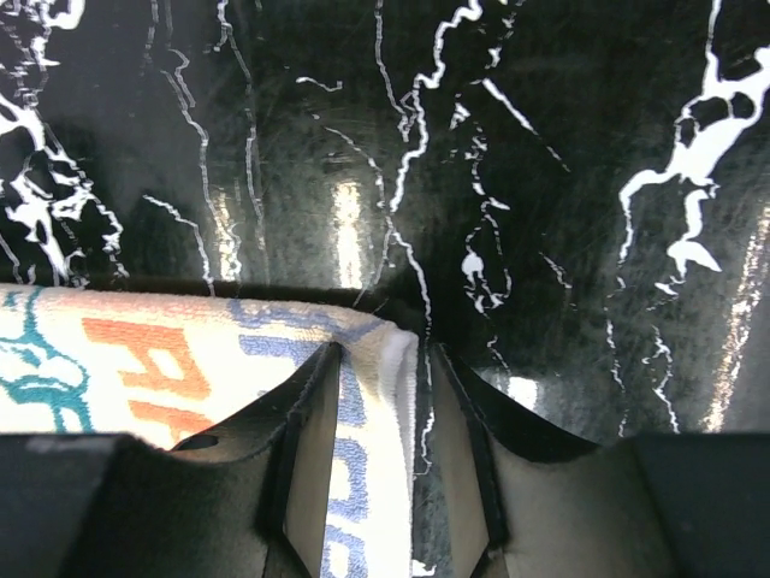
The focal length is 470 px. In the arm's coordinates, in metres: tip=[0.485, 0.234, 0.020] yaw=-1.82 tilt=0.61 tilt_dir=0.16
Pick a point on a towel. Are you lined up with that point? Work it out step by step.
Towel: pixel (150, 366)
Going straight down, the gripper lands at: (384, 355)
Gap right in the image ≈ -0.090 m
Gap up in the image ≈ -0.015 m
Image right, in the arm's axes = (cos(yaw), sin(yaw)) = (cos(-1.82), sin(-1.82)) = (-0.247, -0.969)
Image up, in the arm's axes = (-sin(yaw), cos(yaw)) = (0.969, -0.247)
Move = gap right · image right + gap up · image up = -0.090 · (-0.247, -0.969) + (-0.015) · (0.969, -0.247) = (0.008, 0.091) m
New position = tip + move = (0.485, 0.234) + (0.008, 0.091) = (0.493, 0.325) m
Distance to move = √(0.008² + 0.091²) = 0.091 m
Lined up (within 0.02 m)? 0.091 ≥ 0.02, so no
